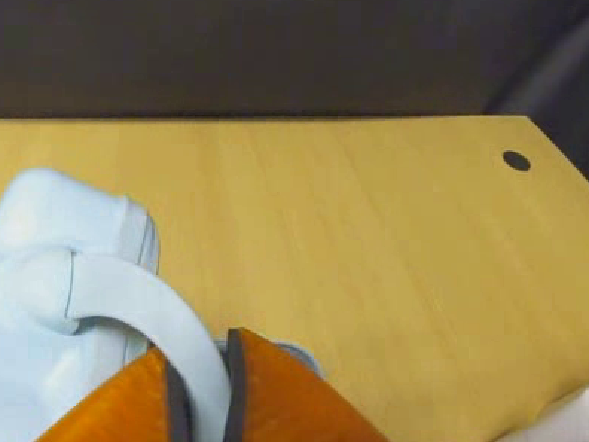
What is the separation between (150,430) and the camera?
9.4cm

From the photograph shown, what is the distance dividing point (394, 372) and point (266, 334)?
13.2cm

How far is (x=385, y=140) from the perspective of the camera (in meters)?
0.710

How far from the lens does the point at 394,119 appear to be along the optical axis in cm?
75.6

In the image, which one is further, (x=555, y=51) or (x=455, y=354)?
(x=555, y=51)

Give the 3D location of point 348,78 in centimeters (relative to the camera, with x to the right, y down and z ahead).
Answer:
(8.4, -23.4, 66.7)

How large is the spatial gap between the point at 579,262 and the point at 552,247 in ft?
0.164

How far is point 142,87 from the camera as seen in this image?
591 mm

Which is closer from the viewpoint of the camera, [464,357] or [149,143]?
[464,357]

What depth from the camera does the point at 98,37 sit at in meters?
0.509

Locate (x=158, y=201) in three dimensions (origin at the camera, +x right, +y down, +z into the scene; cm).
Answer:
(-15.9, -2.4, 54.3)

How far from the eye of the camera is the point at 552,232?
2.027ft

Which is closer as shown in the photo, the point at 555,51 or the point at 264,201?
the point at 264,201

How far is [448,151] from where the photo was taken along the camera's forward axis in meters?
0.720

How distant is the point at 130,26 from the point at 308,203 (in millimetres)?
333

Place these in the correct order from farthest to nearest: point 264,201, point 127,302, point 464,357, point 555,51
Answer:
point 555,51 → point 264,201 → point 464,357 → point 127,302

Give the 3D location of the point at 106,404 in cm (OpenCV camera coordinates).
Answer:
(-4.2, 5.2, 10.1)

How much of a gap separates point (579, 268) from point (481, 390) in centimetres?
26.9

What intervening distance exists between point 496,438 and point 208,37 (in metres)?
0.615

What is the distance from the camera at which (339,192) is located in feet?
2.000

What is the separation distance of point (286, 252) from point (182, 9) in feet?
1.146

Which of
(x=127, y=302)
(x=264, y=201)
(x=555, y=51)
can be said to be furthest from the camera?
(x=555, y=51)

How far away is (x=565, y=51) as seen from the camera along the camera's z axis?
0.751 m
